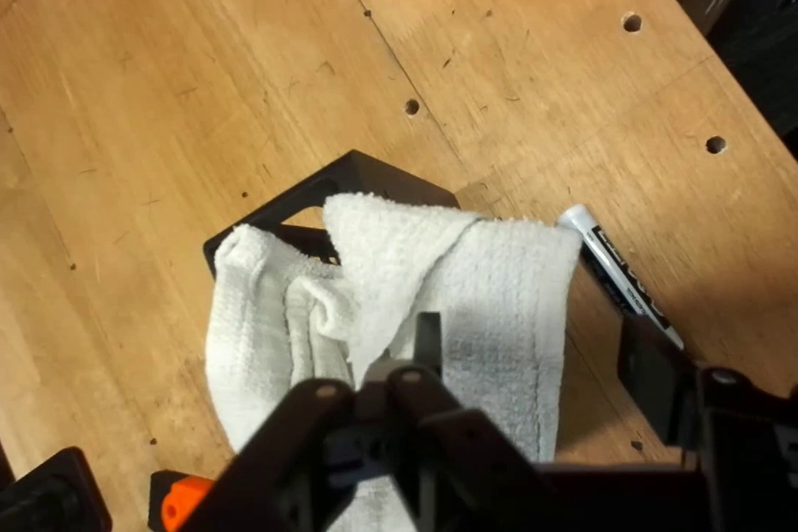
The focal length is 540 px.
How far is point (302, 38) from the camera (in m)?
0.363
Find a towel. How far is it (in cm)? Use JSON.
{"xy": [308, 319], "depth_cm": 23.3}
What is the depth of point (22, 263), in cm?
44.8
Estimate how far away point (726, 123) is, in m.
0.280
